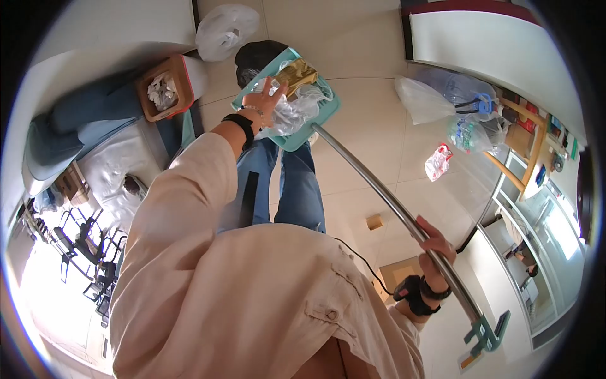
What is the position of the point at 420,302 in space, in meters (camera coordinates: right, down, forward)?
(0.230, 0.199, 0.269)

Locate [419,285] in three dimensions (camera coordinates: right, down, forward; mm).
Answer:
(225, 163, 276)

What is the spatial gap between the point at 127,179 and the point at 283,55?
867mm

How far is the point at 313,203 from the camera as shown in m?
0.658

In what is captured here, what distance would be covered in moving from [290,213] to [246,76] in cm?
55.5

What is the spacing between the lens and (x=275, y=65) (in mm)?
479

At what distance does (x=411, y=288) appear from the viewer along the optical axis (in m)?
0.287

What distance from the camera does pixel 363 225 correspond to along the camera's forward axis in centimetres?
208.0

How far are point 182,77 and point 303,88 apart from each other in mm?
453

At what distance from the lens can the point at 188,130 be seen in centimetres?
78.0

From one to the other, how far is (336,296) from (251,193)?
1.130 feet

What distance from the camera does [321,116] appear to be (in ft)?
1.848

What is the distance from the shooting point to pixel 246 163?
615 mm

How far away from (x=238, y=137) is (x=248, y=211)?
18.9 centimetres

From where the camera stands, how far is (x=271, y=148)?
899 millimetres

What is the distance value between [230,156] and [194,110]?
2.481 ft

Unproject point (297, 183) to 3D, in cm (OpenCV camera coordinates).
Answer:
(-0.1, -4.6, 71.0)

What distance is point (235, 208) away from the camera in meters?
0.426

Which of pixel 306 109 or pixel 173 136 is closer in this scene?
pixel 306 109
